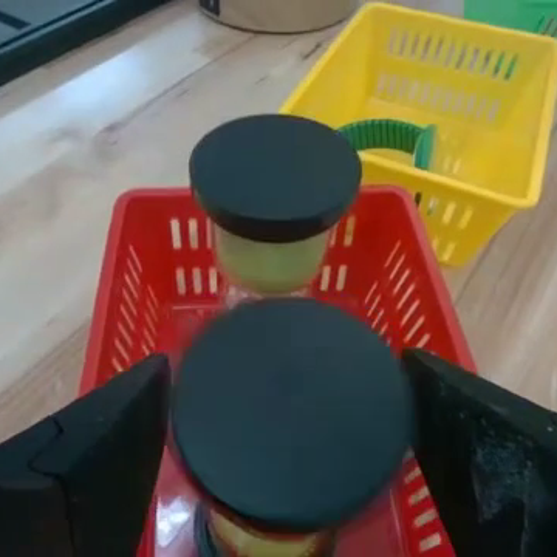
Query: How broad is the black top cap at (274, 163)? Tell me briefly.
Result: Approximately 4.2 cm.
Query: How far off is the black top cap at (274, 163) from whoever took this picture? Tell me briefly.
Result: Approximately 12.6 cm.
